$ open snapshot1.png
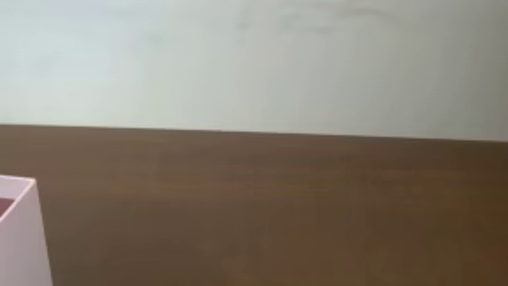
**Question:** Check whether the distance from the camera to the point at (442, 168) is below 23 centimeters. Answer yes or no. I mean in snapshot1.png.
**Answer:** no

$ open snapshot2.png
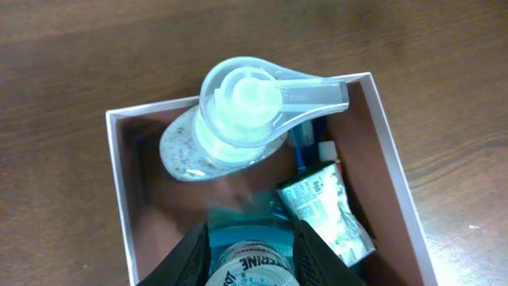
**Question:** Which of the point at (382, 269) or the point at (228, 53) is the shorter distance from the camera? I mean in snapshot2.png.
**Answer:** The point at (382, 269) is closer.

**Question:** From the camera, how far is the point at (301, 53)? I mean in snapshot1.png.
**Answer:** Close to 59.8 centimeters.

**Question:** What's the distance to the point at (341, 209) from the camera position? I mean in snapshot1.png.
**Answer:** 48.9 centimeters, roughly.

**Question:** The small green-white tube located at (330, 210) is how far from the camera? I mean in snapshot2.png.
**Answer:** 21.5 centimeters, roughly.

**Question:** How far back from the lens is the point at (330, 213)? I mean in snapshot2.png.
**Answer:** 21.5 centimeters or so.

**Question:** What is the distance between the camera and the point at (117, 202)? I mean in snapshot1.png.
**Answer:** It's roughly 47.5 centimeters from the lens.

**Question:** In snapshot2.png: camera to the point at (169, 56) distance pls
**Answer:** 26.7 centimeters or so.

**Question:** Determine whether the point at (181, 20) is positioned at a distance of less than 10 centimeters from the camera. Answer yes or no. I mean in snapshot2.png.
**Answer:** no

